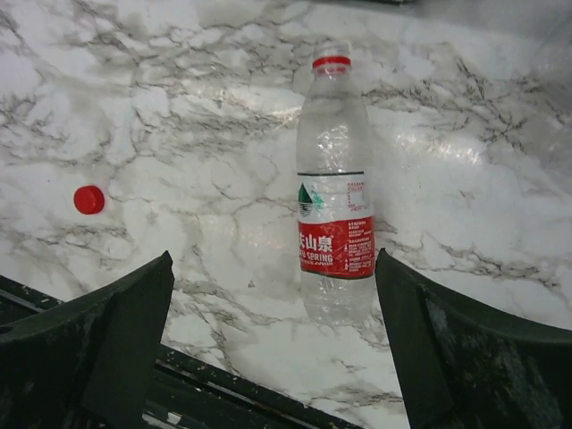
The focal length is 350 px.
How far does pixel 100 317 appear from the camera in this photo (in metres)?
0.091

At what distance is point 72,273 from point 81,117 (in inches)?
7.20

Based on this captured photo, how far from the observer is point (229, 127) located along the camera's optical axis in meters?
0.343

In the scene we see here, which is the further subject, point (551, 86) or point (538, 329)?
point (551, 86)

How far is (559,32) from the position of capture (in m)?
0.271

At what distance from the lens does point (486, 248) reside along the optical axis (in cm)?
30.7

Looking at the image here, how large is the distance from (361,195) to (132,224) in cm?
25.6

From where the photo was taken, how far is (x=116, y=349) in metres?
0.099

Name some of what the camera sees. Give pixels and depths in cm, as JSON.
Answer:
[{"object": "red cap", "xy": [88, 198], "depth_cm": 37.9}]

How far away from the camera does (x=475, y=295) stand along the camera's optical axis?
1.035ft

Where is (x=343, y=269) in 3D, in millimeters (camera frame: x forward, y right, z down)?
(277, 44, 42)

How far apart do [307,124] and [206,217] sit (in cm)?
14.9

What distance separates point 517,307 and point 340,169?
0.676 ft

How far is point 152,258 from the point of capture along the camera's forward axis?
15.21 inches

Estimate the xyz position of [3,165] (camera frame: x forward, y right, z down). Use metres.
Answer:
(0.413, -0.340, -0.060)

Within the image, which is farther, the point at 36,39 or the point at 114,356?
the point at 36,39

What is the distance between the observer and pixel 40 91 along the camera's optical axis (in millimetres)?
385

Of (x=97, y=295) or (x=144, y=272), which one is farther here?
(x=144, y=272)
